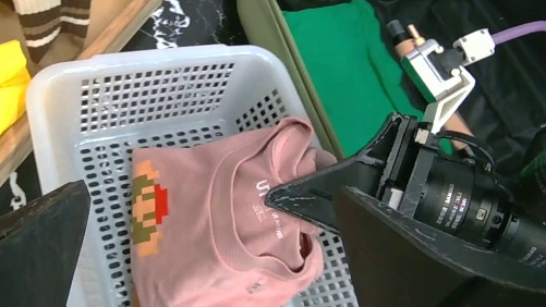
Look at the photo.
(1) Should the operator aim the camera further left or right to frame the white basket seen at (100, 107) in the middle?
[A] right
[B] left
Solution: B
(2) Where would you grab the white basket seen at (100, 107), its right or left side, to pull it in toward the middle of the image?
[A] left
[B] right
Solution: B
